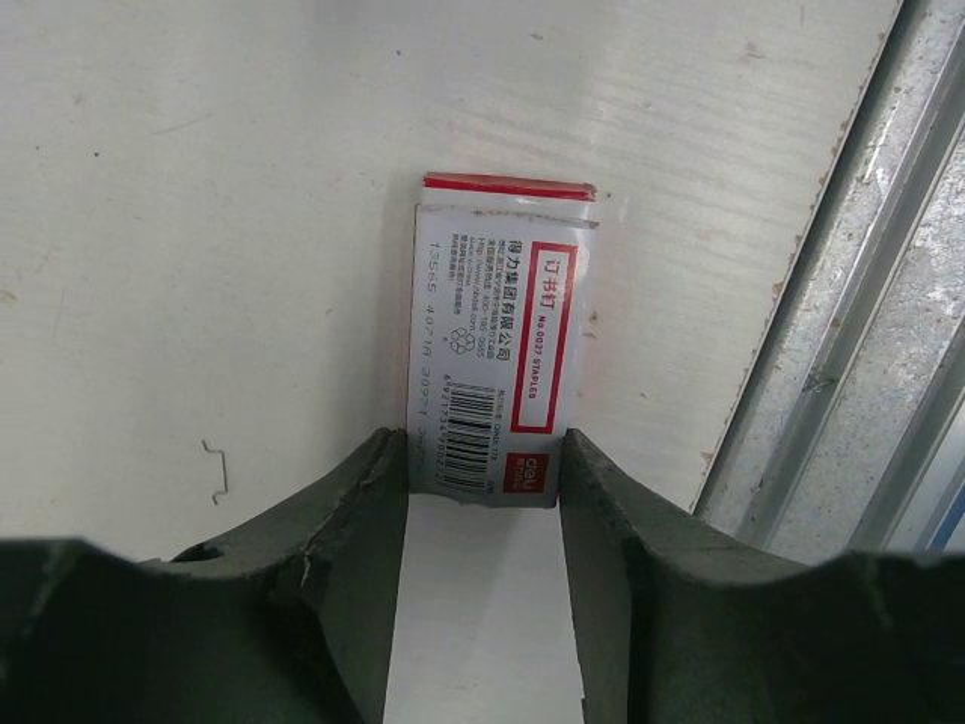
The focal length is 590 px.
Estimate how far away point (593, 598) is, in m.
0.090
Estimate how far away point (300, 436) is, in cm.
15.7
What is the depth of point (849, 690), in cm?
3.2
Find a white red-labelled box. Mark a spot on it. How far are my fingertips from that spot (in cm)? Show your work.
Where the fingertips would meet: pixel (483, 440), depth ≈ 14.9 cm
White red-labelled box: pixel (504, 242), depth ≈ 12.6 cm
Ahead = object depth − fingertip depth = 12.6 − 14.9 = -2.3 cm
Right of the fingertips ≈ 0.4 cm
Down from the fingertips ≈ -4.5 cm
Total distance = √(ahead² + right² + down²) = √((-2.3)² + 0.4² + (-4.5)²) = 5.1 cm
